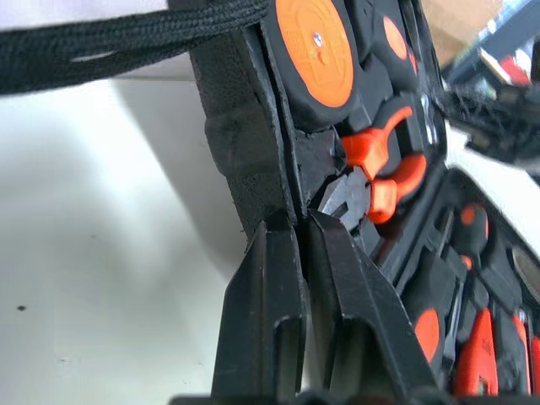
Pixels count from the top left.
**Which is nearest the camera out of the round orange tape measure at column 316, row 46 and the pliers at column 371, row 173?**
the round orange tape measure

**What's the depth of the point at column 60, row 227 in this frame? Give it in mm. No need to be exact.**
119 millimetres

**From where the camera stands, is the point at column 409, row 55 or the point at column 118, row 129 closer?**
the point at column 118, row 129

**What's the 3D distance the pliers at column 371, row 173 to the round orange tape measure at column 316, row 46? Give it in mm. No need to be exact.**
59 millimetres

**Measure the straight-line distance from the point at column 409, row 55 to the point at column 185, row 233. Give it in mm. No need to be exact.**
167 millimetres

**Is the point at column 68, row 218 more distant from the camera than 70 millimetres? Write 1 for yes and 0 for no.**
1

